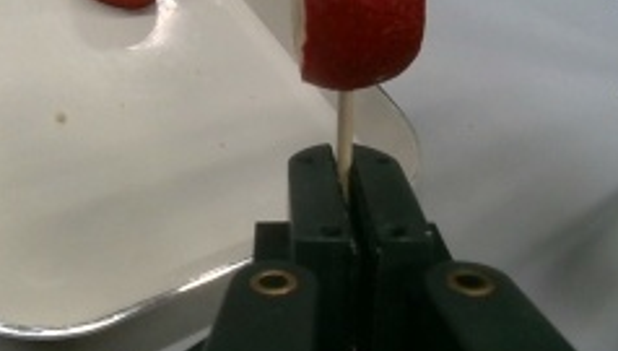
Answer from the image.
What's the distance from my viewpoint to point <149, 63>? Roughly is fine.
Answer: The camera is 0.19m from point <149, 63>.
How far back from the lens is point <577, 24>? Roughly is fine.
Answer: Roughly 0.37m.
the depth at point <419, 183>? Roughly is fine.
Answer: Somewhere near 0.21m.
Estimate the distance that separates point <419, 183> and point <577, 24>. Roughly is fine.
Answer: About 0.23m, straight-line.
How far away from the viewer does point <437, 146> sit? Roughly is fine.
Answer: The camera is 0.23m from point <437, 146>.
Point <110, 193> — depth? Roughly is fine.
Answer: Depth: 0.15m.
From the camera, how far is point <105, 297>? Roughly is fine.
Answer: It's 0.14m away.
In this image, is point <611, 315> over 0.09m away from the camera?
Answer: Yes
